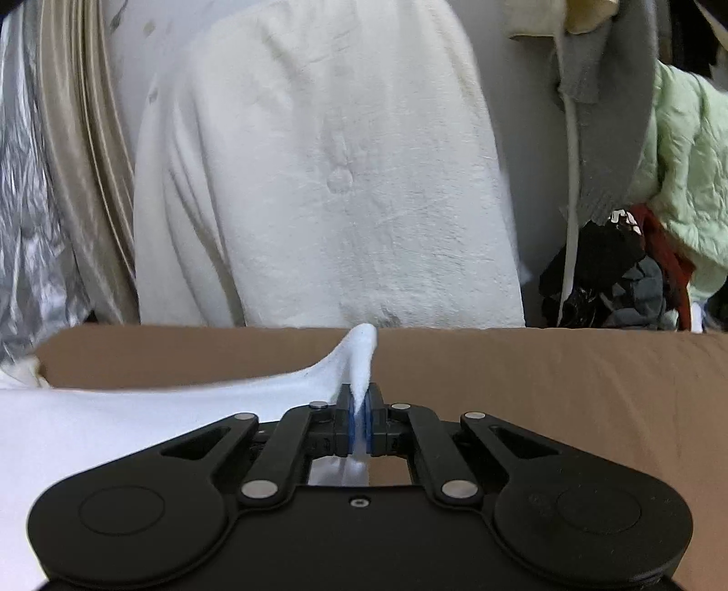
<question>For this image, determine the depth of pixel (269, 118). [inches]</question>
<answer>16.8 inches</answer>
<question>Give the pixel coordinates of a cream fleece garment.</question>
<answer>(328, 181)</answer>
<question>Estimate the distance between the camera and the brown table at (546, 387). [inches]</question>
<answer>11.4 inches</answer>
